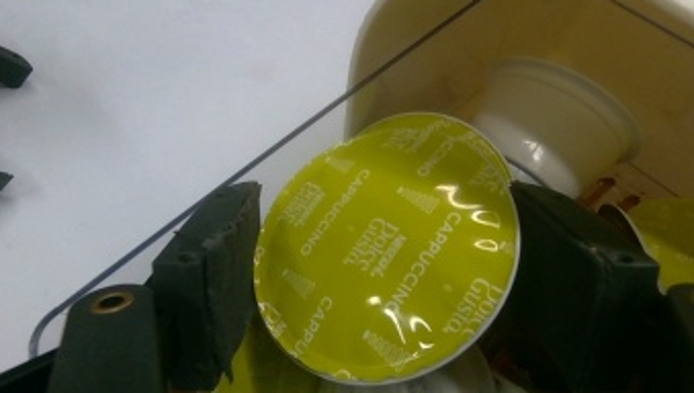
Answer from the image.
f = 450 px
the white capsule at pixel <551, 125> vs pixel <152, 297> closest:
pixel <152, 297>
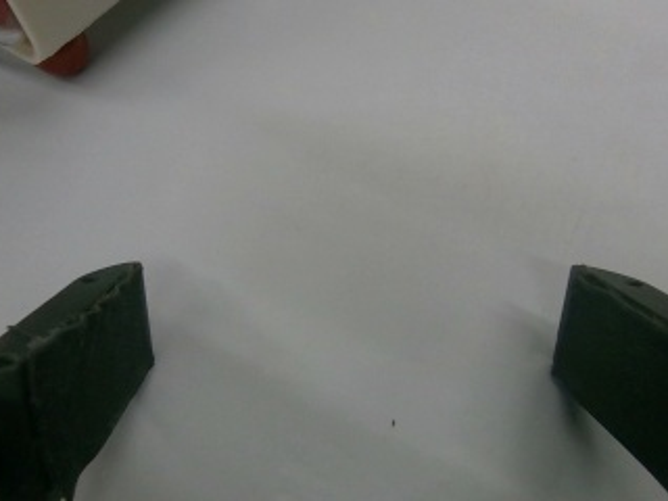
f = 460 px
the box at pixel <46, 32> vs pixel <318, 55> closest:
the box at pixel <46, 32>
